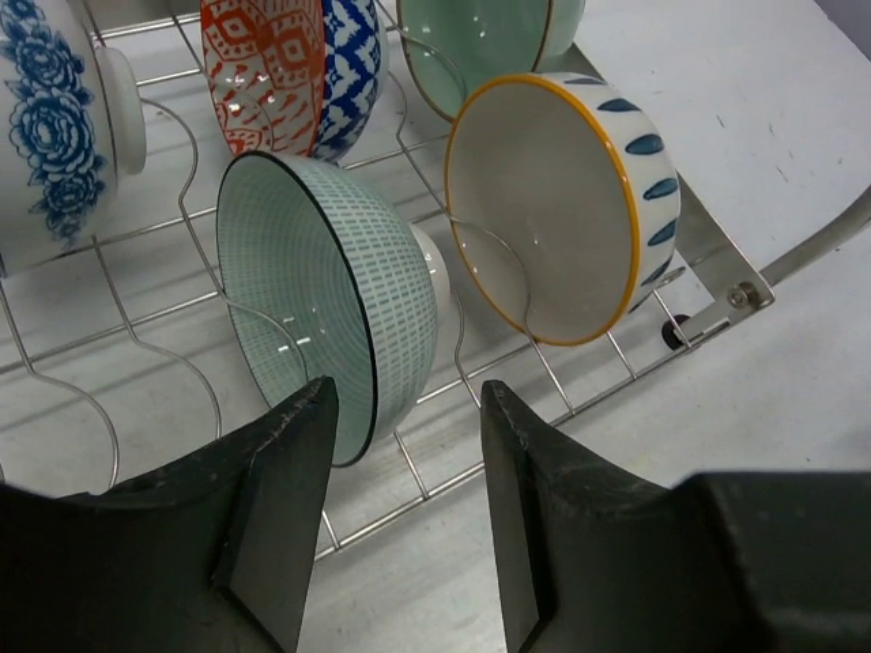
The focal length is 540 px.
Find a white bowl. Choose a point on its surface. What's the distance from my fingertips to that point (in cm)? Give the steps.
Where the fingertips would meet: at (405, 392), depth ≈ 14.9 cm
White bowl: at (566, 173), depth ≈ 19.5 cm
Ahead = object depth - fingertip depth = 19.5 - 14.9 = 4.6 cm
Right of the fingertips ≈ 5.7 cm
Down from the fingertips ≈ -7.5 cm
Straight-line distance = sqrt(ahead^2 + right^2 + down^2) = sqrt(4.6^2 + 5.7^2 + (-7.5)^2) = 10.5 cm
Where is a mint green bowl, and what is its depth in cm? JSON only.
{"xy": [294, 227], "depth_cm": 20.5}
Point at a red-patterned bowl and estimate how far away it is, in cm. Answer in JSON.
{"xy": [264, 46], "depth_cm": 27.5}
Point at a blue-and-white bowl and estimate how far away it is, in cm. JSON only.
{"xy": [355, 34], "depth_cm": 19.6}
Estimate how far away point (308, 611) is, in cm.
22.9
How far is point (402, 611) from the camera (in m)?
0.235
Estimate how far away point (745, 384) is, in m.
0.316
